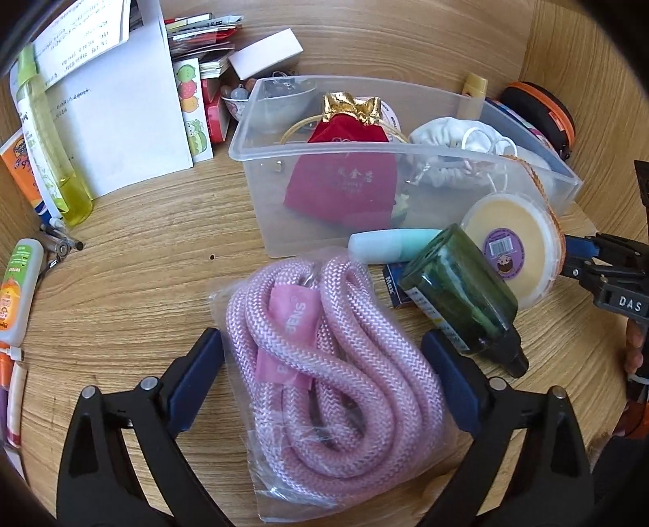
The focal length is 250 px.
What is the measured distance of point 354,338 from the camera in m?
0.091

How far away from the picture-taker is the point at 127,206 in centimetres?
17.6

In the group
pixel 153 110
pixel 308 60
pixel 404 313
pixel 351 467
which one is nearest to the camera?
pixel 351 467

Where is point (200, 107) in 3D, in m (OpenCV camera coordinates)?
(-0.114, -0.141, 0.176)

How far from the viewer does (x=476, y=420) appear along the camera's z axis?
0.179 feet

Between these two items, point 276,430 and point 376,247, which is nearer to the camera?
point 276,430

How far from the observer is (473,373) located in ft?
0.231

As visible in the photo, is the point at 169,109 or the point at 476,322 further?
the point at 169,109

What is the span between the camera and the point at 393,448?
0.069 metres

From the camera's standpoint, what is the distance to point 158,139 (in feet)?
0.578

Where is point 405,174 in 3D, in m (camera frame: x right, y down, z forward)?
(0.038, -0.040, 0.106)

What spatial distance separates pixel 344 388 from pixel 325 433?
1.9 centimetres

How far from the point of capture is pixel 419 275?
99 mm

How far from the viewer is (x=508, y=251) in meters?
0.109

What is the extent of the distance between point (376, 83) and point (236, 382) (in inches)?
10.27

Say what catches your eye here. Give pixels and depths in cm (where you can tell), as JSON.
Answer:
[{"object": "yellow-green bottle", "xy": [53, 162]}, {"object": "red pouch", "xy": [345, 178], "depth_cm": 10.4}, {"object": "clear plastic bin", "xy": [406, 162]}, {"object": "dark green bottle", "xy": [458, 300], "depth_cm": 9.2}]

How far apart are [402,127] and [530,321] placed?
22.7cm

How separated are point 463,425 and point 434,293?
0.181 feet
